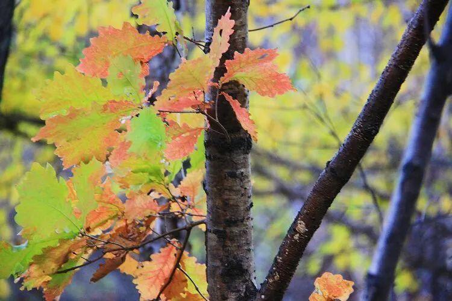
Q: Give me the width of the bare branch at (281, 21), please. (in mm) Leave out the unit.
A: 3
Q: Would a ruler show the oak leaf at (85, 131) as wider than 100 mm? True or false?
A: False.
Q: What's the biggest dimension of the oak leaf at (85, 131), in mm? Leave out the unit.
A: 132
